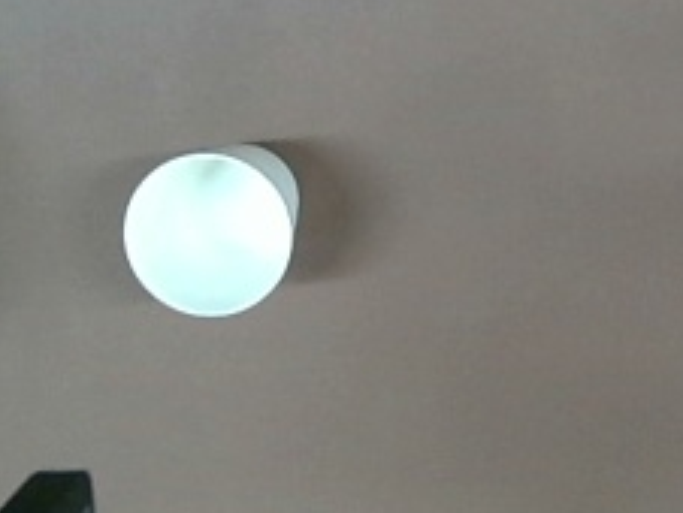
- Is the white cup under 0.1 m across? Answer in JSON.
- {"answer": true}
- Please say which way the white cup must be moved horizontally for it to be centred in this photo. Answer in JSON.
- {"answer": "right"}
